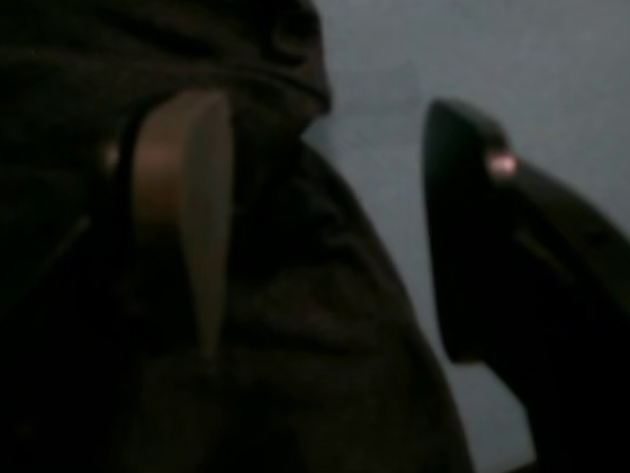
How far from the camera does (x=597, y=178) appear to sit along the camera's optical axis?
0.628ft

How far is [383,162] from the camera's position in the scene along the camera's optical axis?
0.180 metres

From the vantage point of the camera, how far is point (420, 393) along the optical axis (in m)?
0.169

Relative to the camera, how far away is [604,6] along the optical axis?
19.5 centimetres

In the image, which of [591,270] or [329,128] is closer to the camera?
[591,270]

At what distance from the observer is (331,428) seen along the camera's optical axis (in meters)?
0.164

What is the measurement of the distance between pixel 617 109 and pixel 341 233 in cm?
10.2

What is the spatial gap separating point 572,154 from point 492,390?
2.98 inches

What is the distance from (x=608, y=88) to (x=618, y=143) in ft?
0.060

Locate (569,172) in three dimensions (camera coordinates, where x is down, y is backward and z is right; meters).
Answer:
(-0.020, -0.190, 0.079)

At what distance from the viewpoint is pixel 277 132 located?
0.160 meters

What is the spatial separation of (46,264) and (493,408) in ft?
0.473

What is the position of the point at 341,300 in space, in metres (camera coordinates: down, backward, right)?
(0.016, -0.166, 0.007)

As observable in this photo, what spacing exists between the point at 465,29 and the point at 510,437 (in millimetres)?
122

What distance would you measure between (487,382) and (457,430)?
0.77 inches

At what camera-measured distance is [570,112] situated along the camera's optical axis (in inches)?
7.51

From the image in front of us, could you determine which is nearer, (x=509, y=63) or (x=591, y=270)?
(x=591, y=270)

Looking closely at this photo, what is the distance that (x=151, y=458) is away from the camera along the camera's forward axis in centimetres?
16.0

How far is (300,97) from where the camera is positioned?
0.167m

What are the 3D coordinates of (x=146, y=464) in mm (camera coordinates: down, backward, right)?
(56, -160, -42)

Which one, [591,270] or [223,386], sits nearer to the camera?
[591,270]
